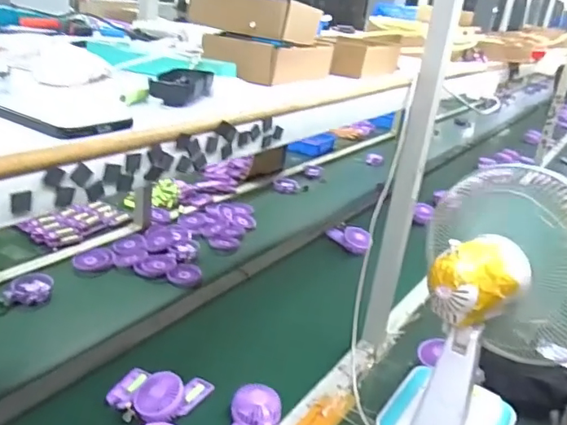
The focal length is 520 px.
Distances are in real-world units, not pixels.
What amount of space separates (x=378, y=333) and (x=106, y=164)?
866 millimetres

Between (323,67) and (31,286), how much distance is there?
0.825 metres

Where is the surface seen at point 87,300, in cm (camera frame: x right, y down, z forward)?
(-46.2, 20.6, 120.7)

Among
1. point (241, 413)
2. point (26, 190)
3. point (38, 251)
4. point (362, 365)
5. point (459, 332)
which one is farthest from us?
point (38, 251)

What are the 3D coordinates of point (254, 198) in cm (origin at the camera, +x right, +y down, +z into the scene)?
(-10.2, -5.0, 181.4)

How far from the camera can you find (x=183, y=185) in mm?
1753

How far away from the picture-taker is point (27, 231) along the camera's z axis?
1356 mm

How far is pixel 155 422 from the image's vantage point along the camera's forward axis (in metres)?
0.852

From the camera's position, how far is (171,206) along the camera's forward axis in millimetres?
1625

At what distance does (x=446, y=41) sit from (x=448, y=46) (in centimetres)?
1.4

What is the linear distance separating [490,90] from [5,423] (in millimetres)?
1244

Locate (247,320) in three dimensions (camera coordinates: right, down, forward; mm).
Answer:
(-84, 247, 1194)

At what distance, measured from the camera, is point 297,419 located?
95.5 centimetres

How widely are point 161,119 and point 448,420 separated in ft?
2.189

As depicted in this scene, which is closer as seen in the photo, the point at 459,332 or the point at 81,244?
the point at 459,332

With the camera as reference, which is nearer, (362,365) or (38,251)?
(362,365)

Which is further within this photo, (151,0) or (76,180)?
(151,0)

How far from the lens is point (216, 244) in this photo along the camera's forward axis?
1484mm

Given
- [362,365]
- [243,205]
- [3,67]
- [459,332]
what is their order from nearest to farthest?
[3,67], [459,332], [362,365], [243,205]

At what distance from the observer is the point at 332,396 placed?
1.016 metres

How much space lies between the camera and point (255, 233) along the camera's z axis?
158.5 cm

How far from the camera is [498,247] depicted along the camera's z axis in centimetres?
80.0

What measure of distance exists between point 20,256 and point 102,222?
0.229 metres
